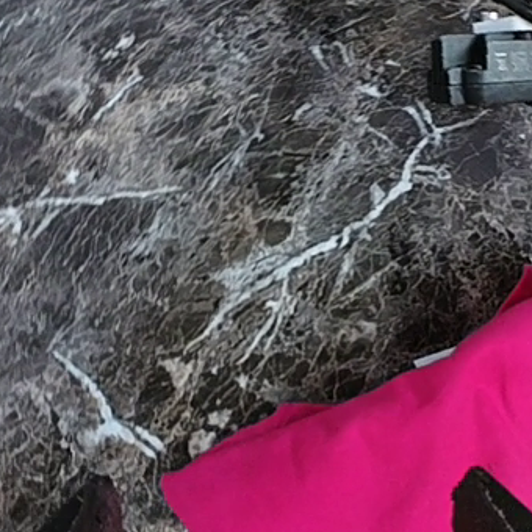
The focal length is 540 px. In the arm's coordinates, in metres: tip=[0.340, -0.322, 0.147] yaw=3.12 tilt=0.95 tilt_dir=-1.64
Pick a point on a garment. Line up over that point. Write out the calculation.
Garment: pixel (329, 498)
Going straight down, the gripper lands at: (269, 503)
Gap right in the picture ≈ 0.022 m
Gap up in the picture ≈ 0.000 m
Picture right, in the arm's axes = (cos(yaw), sin(yaw)) = (cos(3.12), sin(3.12)) = (-1.000, 0.022)
Picture up, in the arm's axes = (-sin(yaw), cos(yaw)) = (-0.022, -1.000)
Move = gap right × picture right + gap up × picture up = 0.022 × (-1.000, 0.022) + 0.000 × (-0.022, -1.000) = (-0.022, 0.000) m
Goal = tip + move = (0.340, -0.322) + (-0.022, 0.000) = (0.318, -0.322) m
Length of the move = √((-0.022)² + 0.000²) = 0.022 m
Lined up before moving (within 0.02 m)? 0.022 ≥ 0.02, so no
